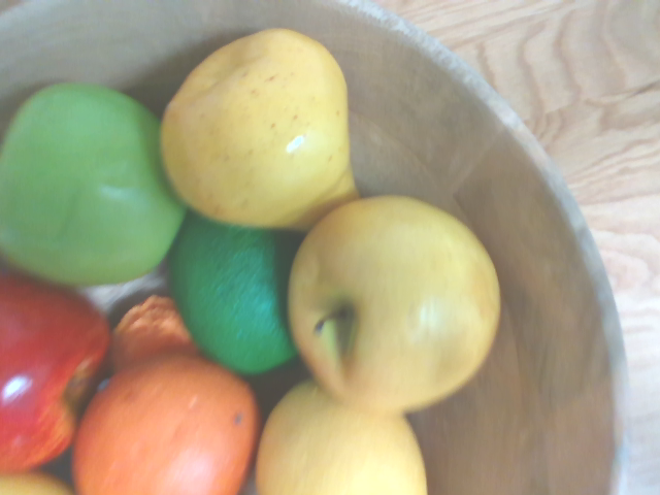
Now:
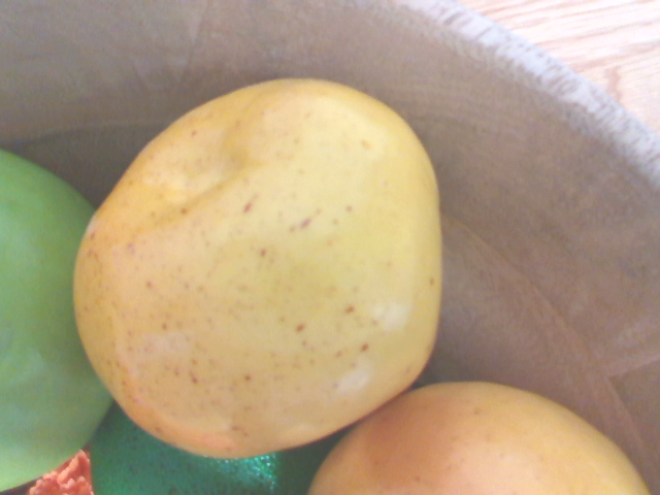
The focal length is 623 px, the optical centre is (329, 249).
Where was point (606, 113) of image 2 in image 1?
[413, 34]
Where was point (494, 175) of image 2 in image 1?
[372, 81]
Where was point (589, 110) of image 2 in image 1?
[404, 33]
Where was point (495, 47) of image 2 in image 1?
[355, 7]
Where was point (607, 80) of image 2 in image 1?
[477, 51]
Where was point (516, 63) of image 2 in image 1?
[366, 14]
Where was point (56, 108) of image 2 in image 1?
[130, 72]
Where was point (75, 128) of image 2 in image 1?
[141, 84]
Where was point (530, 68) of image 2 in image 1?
[374, 15]
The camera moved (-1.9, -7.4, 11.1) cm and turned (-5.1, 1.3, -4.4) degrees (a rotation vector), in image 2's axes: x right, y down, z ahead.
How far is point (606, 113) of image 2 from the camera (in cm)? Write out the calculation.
Match in image 1: (413, 34)
Lens distortion: small
With the camera's turn undone = (413, 34) rotated by (5.1, -1.3, 4.4) degrees = (420, -22)
Shift in x = 420 − 606 = -186 px
Pixels from centre = 420 − 329 = 91 px
Depth = (focal length × move right − pixels from centre × move ahead) ÷ shift = (623 × (-1.9) − 91 × 11.1) ÷ (-186) = (-1183.7 − 1010.1) ÷ (-186) = -2193.8 ÷ (-186) = 11.8 cm
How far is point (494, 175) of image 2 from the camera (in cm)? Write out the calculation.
Match in image 1: (372, 81)
Lens distortion: small
With the camera's turn undone = (372, 81) rotated by (5.1, -1.3, 4.4) degrees = (374, 24)
Shift in y = 24 − 175 = -151 px
Pixels from centre = 24 − 249 = -225 px
Depth = (focal length × move down − pixels from centre × move ahead) ÷ shift = (623 × (-7.4) − (-225) × 11.1) ÷ (-151) = (-4610.2 − (-2497.5)) ÷ (-151) = -2112.7 ÷ (-151) = 14.0 cm
